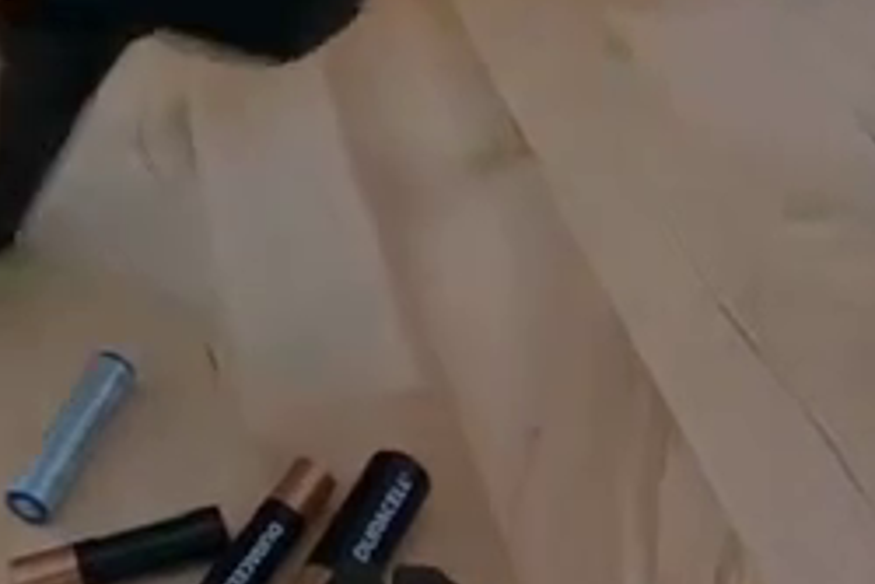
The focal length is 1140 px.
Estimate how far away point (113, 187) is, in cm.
31.4
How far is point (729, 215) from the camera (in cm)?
29.3
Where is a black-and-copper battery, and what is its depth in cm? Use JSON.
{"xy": [260, 550], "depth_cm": 22.0}
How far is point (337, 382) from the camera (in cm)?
26.0
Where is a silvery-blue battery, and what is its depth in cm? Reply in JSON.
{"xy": [36, 494], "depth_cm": 23.5}
